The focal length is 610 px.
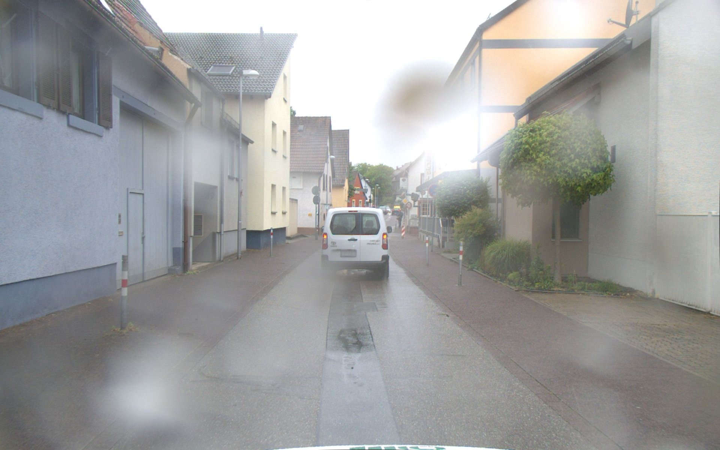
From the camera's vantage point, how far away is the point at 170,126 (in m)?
14.7

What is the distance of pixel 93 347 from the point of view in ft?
23.1

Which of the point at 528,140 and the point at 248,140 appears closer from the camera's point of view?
the point at 528,140

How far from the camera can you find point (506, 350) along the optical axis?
7.23 metres

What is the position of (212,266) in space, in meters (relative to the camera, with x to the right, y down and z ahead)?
(-4.67, 1.32, 18.48)

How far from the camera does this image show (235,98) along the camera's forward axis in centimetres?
2637

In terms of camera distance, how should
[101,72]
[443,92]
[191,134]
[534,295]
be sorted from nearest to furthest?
1. [101,72]
2. [534,295]
3. [191,134]
4. [443,92]

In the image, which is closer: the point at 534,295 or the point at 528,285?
the point at 534,295

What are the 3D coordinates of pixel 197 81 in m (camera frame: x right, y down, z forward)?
(-4.66, -3.67, 16.72)

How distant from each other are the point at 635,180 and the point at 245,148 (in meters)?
15.5

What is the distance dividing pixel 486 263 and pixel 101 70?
11.6 meters

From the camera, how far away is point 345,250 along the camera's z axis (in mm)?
15056

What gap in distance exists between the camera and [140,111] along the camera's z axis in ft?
40.9

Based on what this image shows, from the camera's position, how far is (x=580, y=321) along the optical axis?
29.9 feet

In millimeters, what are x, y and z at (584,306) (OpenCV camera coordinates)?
(3858, 1431, 10687)

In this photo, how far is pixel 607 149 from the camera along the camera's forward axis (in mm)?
15085

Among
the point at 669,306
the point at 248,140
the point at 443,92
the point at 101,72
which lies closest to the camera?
the point at 101,72

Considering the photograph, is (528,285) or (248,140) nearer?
(528,285)

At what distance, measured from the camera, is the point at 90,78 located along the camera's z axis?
10175mm

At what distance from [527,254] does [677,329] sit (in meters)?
7.48

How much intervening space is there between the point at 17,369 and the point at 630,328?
25.2 feet

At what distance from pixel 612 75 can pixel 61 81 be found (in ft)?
40.0

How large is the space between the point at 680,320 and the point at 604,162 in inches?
178
